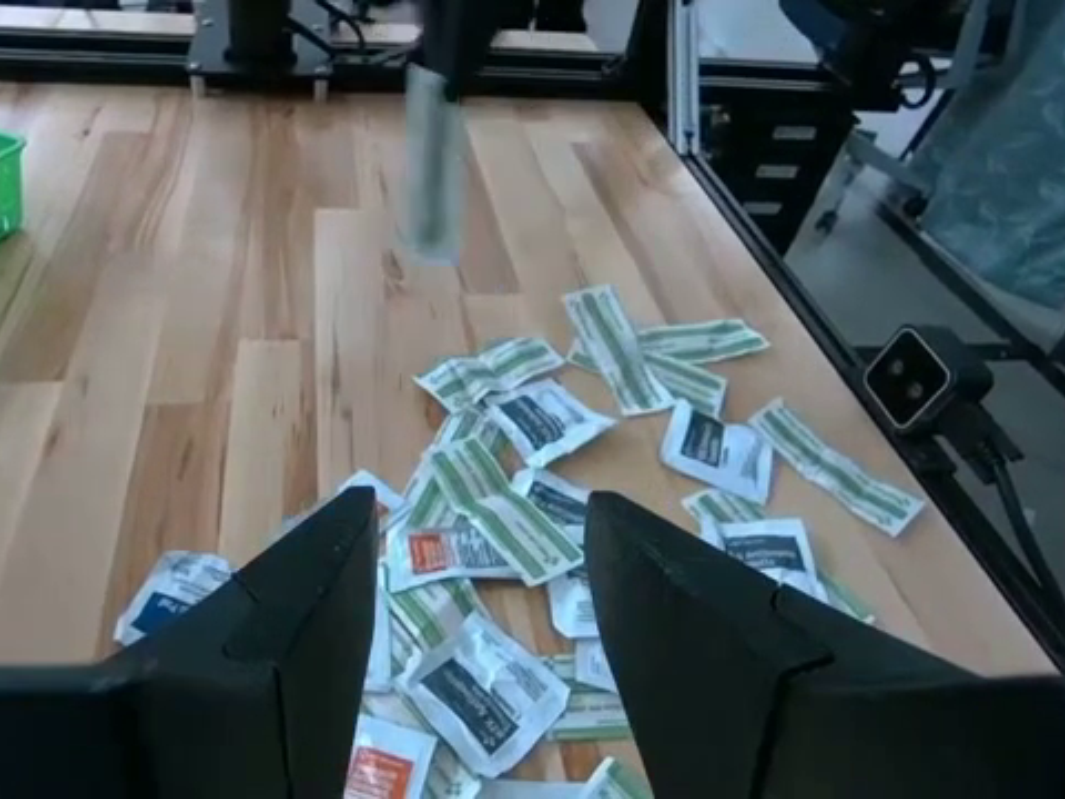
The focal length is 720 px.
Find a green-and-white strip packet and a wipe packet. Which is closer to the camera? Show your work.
Green-and-white strip packet: at (879, 502), depth ≈ 36.3 cm
Wipe packet: at (480, 686), depth ≈ 27.7 cm
Depths: 27.7 < 36.3
Answer: wipe packet
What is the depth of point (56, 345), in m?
0.396
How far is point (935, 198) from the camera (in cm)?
223.3
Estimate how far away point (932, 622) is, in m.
0.317
